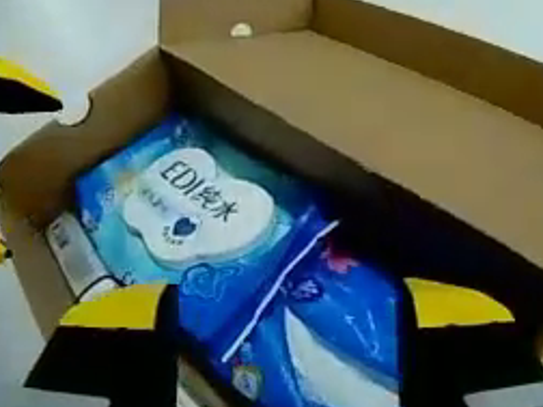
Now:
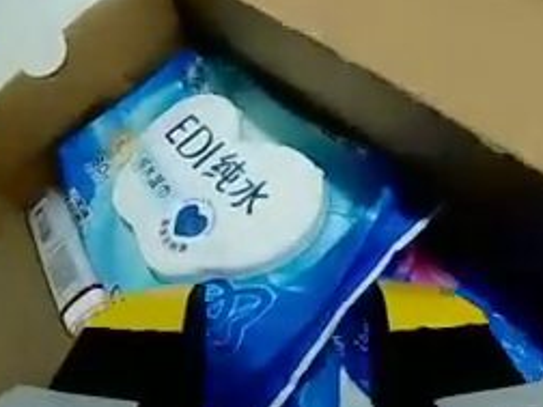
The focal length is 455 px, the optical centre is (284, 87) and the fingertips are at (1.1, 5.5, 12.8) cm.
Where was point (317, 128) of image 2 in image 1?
[268, 168]
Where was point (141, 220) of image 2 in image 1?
[147, 228]
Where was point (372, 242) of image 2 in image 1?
[302, 234]
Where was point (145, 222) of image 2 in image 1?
[150, 229]
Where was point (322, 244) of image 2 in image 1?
[272, 239]
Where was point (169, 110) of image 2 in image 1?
[162, 157]
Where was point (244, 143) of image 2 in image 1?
[219, 179]
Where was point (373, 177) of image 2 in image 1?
[303, 198]
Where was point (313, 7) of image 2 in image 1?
[272, 90]
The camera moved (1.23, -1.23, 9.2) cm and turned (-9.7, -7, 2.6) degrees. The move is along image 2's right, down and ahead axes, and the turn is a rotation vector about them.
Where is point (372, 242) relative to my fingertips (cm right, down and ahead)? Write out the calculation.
Same point in image 1: (302, 234)
Lens distortion: small
Without the rotation = (302, 234) rotated by (9.7, 7, -2.6) degrees = (361, 152)
Parallax in y = 152 - 242 = -90 px
Pixels from centre = 152 - 87 = 65 px
Depth = (focal length · move down - pixels from centre · move ahead) / parallax = (455 · (-1.23) - 65 · 9.2) / (-90) = (-559.65 - 598) / (-90) = -1157.65 / (-90) = 12.9 cm
Right of the camera ≈ 2.6 cm
Down from the camera ≈ 4.6 cm
Offset = (right, down, depth) - fingertips = (2.6, 4.6, 12.9) - (1.1, 5.5, 12.8) = (1.5, -0.9, 0.1) cm
Would the fingertips close on that exact spot? yes
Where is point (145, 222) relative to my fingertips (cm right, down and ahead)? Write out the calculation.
Same point in image 1: (150, 229)
Lens distortion: noticeable, but triangulation still works here
Without the rotation = (150, 229) rotated by (9.7, 7, -2.6) degrees = (217, 150)
Parallax in x = 217 - 145 = 72 px
Pixels from centre = 217 - 284 = -67 px
Depth = (focal length · move right - pixels from centre · move ahead) / parallax = (455 · 1.23 - (-67) · 9.2) / 72 = (559.65 - (-616.4)) / 72 = 1176.05 / 72 = 16.3 cm
Right of the camera ≈ -5.3 cm
Down from the camera ≈ 5.2 cm
Offset = (right, down, depth) - fingertips = (-5.3, 5.2, 16.3) - (1.1, 5.5, 12.8) = (-6.4, -0.3, 3.5) cm
Would the fingertips close on that exact spot? no
